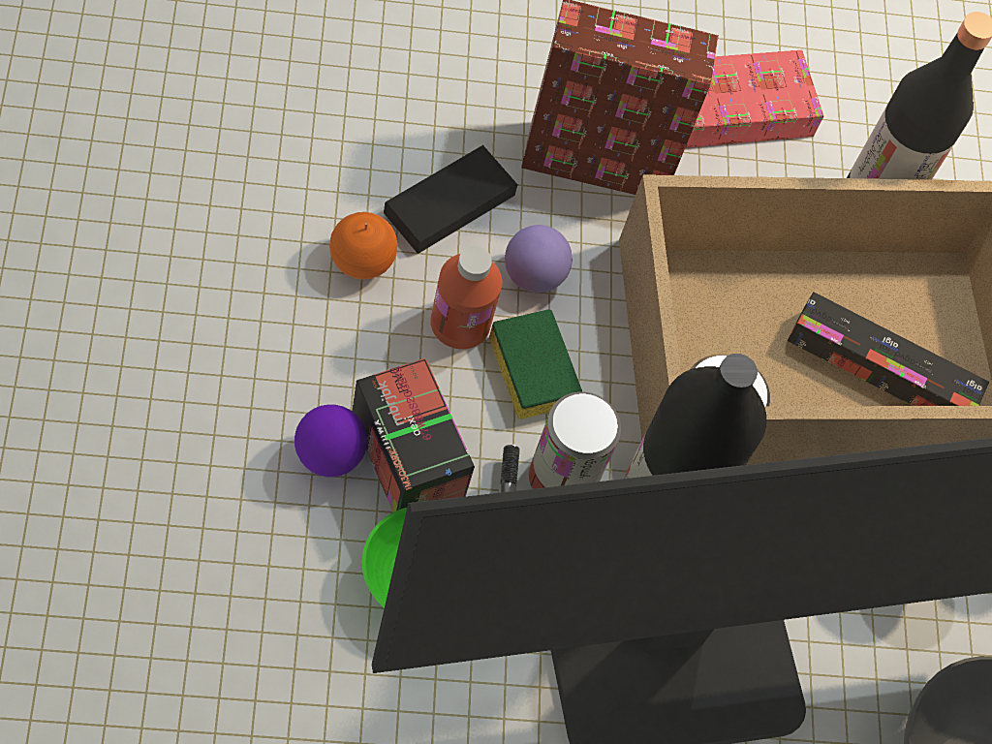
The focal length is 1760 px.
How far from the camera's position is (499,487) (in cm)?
165.2

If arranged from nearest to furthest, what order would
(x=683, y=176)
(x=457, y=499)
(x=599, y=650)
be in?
(x=457, y=499) → (x=599, y=650) → (x=683, y=176)

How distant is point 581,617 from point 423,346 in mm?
388

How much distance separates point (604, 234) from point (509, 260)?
0.129 metres

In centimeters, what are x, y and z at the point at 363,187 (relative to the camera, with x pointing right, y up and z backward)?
(-13.4, 18.7, -178.4)

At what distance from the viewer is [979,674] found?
5.185 feet

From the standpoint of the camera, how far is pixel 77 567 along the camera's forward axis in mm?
1563

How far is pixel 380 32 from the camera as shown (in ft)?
6.153

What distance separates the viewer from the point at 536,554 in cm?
127.1

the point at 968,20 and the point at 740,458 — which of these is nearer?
the point at 740,458

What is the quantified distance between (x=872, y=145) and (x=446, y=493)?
1.833ft

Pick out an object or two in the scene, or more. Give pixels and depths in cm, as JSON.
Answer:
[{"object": "box", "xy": [412, 436], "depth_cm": 158.2}, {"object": "sponge", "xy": [533, 361], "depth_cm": 168.4}]

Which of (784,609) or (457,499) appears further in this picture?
(784,609)

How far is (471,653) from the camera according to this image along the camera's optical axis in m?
1.461

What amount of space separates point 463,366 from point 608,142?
0.270 meters

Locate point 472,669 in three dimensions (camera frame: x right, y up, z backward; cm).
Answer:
(-2.1, -26.5, -156.8)

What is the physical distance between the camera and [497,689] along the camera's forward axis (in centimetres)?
156.3

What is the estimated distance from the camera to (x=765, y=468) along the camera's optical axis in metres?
1.208
